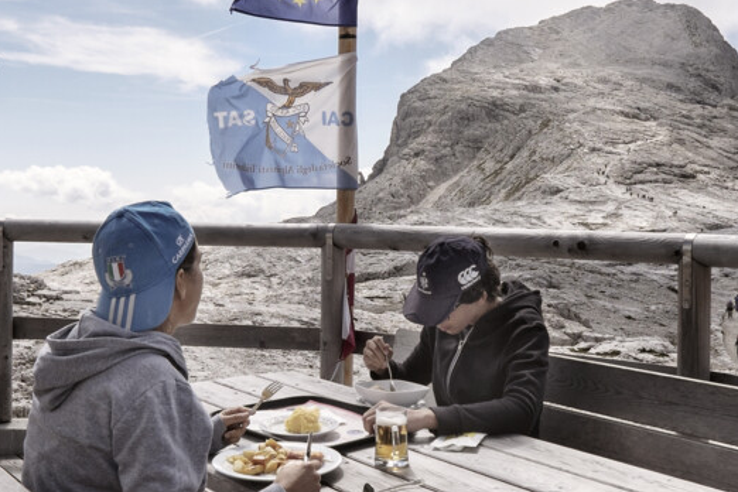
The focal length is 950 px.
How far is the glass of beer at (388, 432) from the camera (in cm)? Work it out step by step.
Endpoints: (388, 403), (391, 470)
Physical span ≈ 15.4 cm
Span in the image = √((391 − 388)² + (470 − 403)²) = 67 px
Distance from the camera = focal length × physical span / span in the image = 950 × 15.4 / 67 = 218.4 cm
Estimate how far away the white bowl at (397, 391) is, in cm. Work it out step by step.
Endpoints: (355, 392), (432, 394)
Physical span ≈ 21.1 cm
Span in the image = √((432 − 355)² + (394 − 392)²) = 77 px
Distance from the camera = focal length × physical span / span in the image = 950 × 21.1 / 77 = 260.3 cm
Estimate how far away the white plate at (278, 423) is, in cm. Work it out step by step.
Endpoints: (251, 420), (343, 420)
Physical span ≈ 23.9 cm
Span in the image = 343 − 251 = 92 px
Distance from the camera = focal length × physical span / span in the image = 950 × 23.9 / 92 = 246.8 cm
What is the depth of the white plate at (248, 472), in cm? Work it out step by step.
Endpoints: (210, 464), (342, 456)
Physical span ≈ 29.7 cm
Span in the image = √((342 − 210)² + (464 − 456)²) = 132 px
Distance from the camera = focal length × physical span / span in the image = 950 × 29.7 / 132 = 213.8 cm
